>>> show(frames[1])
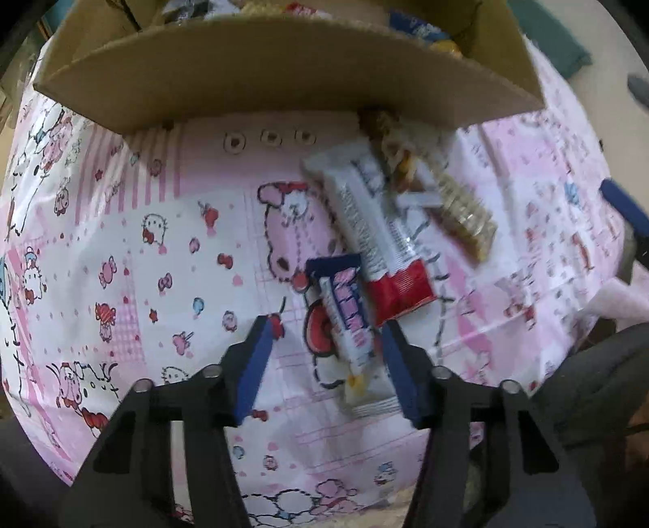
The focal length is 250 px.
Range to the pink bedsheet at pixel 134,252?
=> The camera is 10.7cm from the pink bedsheet at pixel 134,252.
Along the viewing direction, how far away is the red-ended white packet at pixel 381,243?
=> Somewhere near 12.8cm.
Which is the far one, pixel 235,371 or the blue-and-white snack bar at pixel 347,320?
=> Probably the blue-and-white snack bar at pixel 347,320.
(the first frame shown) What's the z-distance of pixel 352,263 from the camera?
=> Roughly 12.5cm.
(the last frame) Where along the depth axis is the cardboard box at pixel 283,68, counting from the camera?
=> 8.9cm.
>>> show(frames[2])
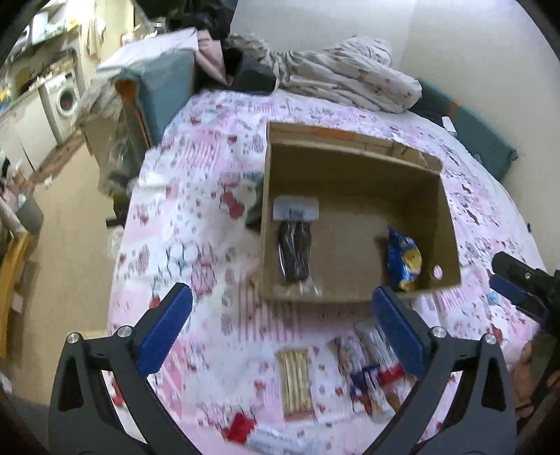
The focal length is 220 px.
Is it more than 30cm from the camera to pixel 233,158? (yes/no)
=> yes
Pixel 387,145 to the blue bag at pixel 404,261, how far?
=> That's roughly 27.5cm.
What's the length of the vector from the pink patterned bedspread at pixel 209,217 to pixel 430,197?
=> It comes to 37.3cm.
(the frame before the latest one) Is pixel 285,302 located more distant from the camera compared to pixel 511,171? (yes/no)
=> no
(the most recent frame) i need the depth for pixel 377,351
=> It's 23.0cm away.
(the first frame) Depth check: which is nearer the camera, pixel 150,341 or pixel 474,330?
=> Pixel 150,341, by the look of it.
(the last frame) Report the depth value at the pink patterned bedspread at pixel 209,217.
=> 34.4cm from the camera.
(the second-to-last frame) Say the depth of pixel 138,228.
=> About 10.9cm.
